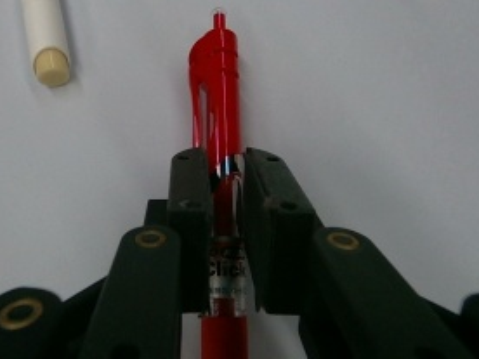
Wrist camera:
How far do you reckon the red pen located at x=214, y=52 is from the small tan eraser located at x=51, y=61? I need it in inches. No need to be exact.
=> 2
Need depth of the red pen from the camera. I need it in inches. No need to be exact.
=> 4
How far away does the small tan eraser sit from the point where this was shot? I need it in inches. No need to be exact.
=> 5
